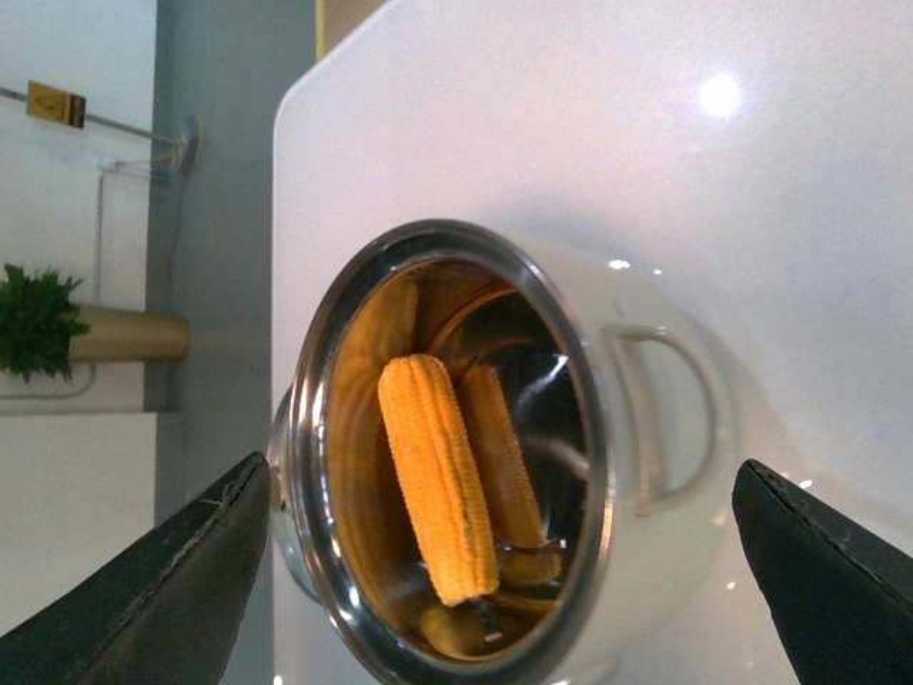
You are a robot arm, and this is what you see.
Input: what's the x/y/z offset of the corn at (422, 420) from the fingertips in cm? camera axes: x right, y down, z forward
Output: (-2.8, 1.9, 23.6)
